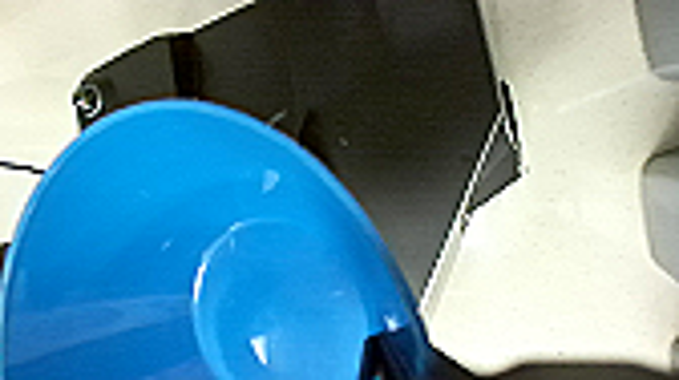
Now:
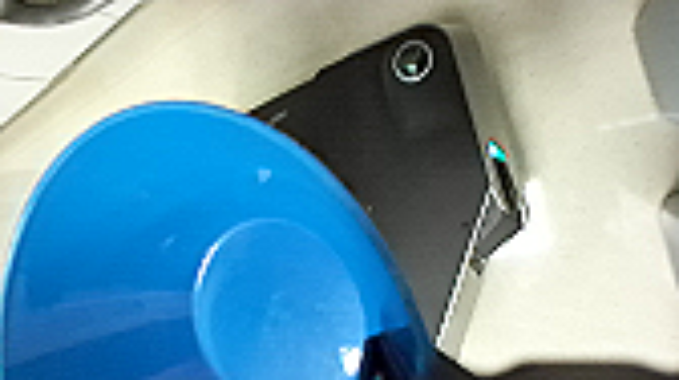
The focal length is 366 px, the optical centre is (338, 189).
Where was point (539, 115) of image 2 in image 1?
[526, 67]
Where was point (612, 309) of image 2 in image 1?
[584, 278]
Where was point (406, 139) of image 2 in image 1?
[398, 58]
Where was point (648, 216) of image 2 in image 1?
[629, 180]
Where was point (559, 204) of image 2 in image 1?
[540, 166]
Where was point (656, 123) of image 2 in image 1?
[645, 82]
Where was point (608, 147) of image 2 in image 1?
[594, 106]
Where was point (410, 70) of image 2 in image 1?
out of view
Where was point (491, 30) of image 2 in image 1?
out of view
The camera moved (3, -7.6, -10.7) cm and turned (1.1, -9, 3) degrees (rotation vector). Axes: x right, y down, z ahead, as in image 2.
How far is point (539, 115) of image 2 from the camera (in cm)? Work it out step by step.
Match in image 1: (526, 67)
Lens distortion: small
Corrected for the turn = (526, 67) rotated by (-1.1, 9, -3) degrees = (597, 51)
Disparity in y = 51 - 115 = -64 px
Pixels from centre = 51 - 189 = -138 px
Depth = (focal length × move down - pixels from centre × move ahead) / disparity = (366 × (-7.6) - (-138) × (-10.7)) / (-64) = (-2781.6 - 1476.6) / (-64) = -4258.2 / (-64) = 66.5 cm
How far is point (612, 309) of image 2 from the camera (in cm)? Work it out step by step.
Match in image 1: (584, 278)
Lens distortion: small
Corrected for the turn = (584, 278) rotated by (-1.1, 9, -3) degrees = (685, 282)
Disparity in x = 685 - 612 = 73 px
Pixels from centre = 685 - 338 = 347 px
Depth = (focal length × move right - pixels from centre × move ahead) / disparity = (366 × 3 - 347 × (-10.7)) / 73 = (1098 - (-3712.9)) / 73 = 4810.9 / 73 = 65.9 cm
